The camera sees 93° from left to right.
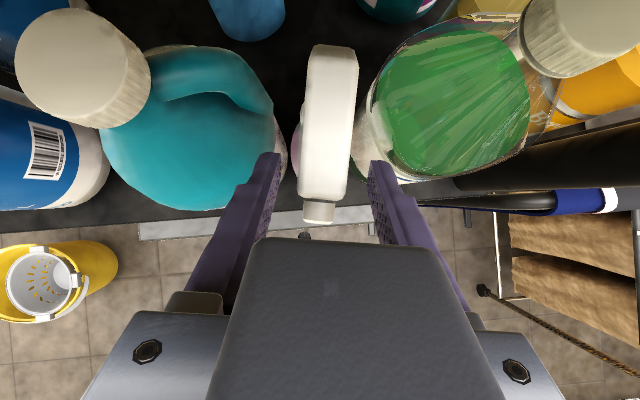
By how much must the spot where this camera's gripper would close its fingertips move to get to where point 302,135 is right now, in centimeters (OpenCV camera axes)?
(-1.1, -1.4, -2.3)

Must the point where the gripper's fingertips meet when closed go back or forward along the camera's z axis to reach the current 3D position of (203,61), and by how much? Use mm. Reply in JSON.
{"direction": "back", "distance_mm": 23}

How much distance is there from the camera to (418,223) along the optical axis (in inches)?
4.49

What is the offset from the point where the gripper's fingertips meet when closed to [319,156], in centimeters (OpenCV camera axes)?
(-0.3, -0.4, -2.4)

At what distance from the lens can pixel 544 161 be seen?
0.831 feet

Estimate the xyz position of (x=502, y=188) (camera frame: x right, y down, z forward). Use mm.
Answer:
(195, -12, 327)

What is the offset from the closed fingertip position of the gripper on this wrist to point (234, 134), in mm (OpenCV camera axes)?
(-57, -26, 29)

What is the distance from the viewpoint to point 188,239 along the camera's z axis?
4.447 feet

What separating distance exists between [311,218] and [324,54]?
0.077 meters

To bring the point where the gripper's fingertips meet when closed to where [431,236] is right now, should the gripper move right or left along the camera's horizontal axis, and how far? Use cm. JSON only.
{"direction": "right", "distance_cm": 3.7}

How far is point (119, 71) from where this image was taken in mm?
117

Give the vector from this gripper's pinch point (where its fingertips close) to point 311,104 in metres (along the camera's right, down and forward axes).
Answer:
(-0.006, -0.028, -0.027)

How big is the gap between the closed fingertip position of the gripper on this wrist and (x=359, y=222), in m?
0.493

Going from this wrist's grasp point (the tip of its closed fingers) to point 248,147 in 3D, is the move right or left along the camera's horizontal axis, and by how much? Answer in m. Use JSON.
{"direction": "left", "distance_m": 0.051}

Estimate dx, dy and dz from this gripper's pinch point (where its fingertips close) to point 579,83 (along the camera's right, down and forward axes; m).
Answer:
(0.160, -0.057, 0.024)

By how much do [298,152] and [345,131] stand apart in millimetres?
125

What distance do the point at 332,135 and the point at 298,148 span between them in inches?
4.77

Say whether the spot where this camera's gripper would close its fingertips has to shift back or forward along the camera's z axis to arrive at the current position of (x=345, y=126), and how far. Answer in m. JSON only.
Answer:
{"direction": "back", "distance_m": 0.025}

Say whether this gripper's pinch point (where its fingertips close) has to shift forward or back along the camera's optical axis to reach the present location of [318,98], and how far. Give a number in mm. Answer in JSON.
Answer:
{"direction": "back", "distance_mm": 27}

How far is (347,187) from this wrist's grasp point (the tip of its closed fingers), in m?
0.247
